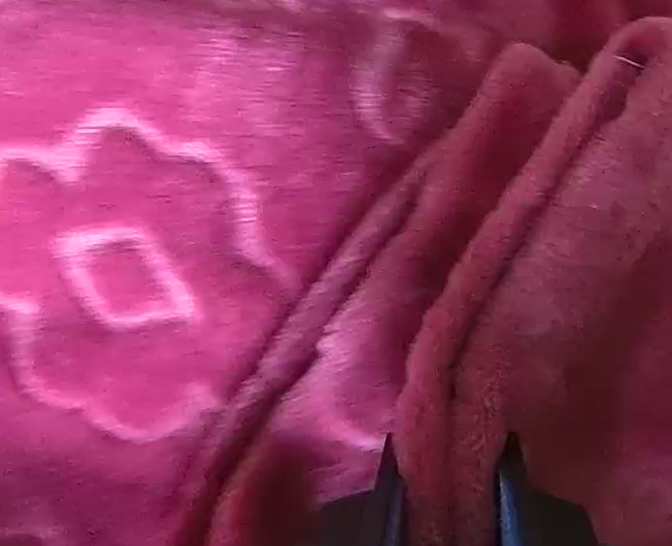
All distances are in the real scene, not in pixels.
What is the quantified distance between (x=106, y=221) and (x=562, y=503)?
112mm

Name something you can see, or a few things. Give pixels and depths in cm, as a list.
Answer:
- pants [149,163]: 13.5 cm

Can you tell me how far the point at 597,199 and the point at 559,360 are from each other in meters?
0.035

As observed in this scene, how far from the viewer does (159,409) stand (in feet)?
0.432

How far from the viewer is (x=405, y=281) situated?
0.128 meters

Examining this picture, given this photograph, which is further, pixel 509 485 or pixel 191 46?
pixel 191 46

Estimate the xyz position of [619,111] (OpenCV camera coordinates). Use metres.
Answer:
(0.062, -0.037, 0.120)

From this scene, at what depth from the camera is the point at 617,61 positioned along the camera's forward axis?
12.1cm

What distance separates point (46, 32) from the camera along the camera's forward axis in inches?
5.26

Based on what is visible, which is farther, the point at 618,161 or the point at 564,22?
the point at 564,22

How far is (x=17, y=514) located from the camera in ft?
0.403

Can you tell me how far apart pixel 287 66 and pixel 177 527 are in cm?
10.9

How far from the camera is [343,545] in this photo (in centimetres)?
8.5

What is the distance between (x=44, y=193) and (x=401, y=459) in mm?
101

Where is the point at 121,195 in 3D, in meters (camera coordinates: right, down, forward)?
(-0.050, -0.018, 0.133)

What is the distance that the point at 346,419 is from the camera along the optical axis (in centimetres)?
12.6

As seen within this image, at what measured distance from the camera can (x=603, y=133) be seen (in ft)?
0.388
